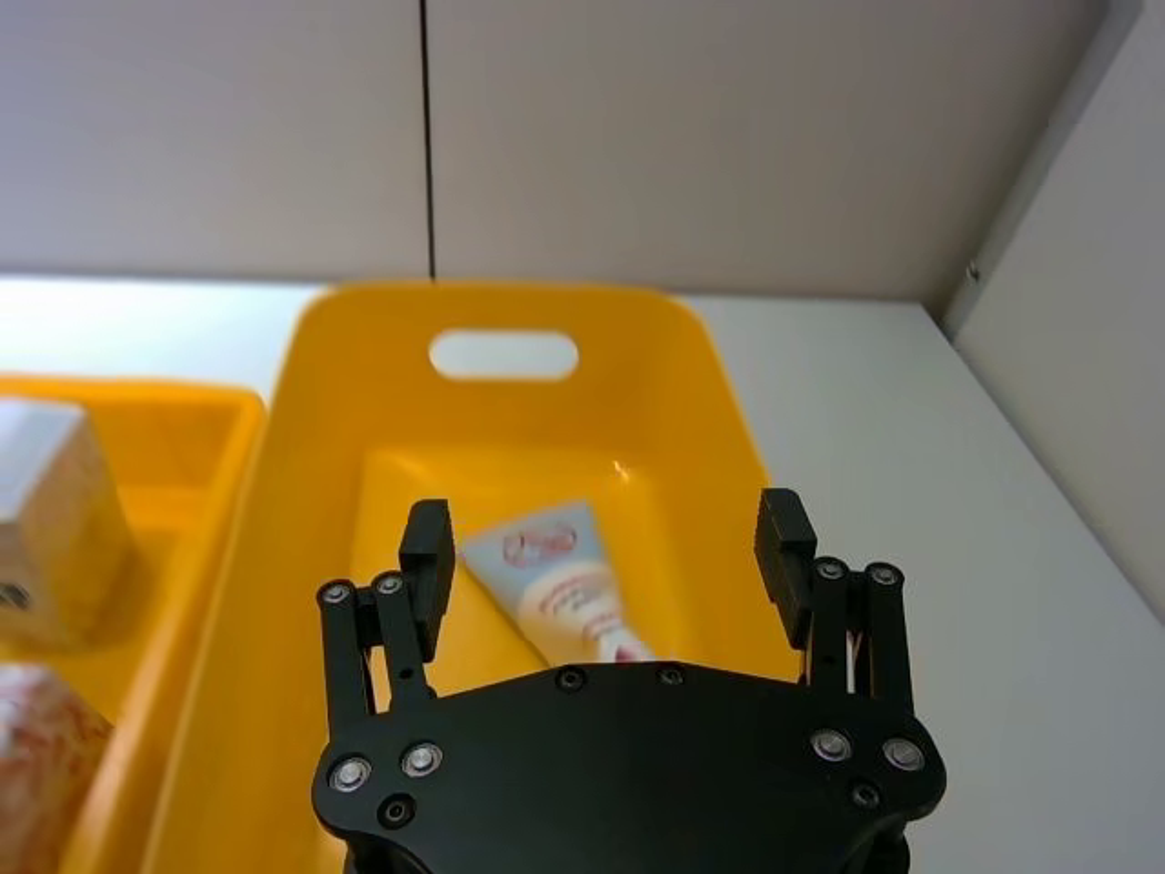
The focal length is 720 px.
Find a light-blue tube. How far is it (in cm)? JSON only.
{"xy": [550, 576], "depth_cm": 34.3}
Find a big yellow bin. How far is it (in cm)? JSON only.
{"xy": [503, 315], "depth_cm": 37.2}
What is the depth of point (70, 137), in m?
0.449
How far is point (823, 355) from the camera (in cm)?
55.5
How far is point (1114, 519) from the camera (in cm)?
46.6
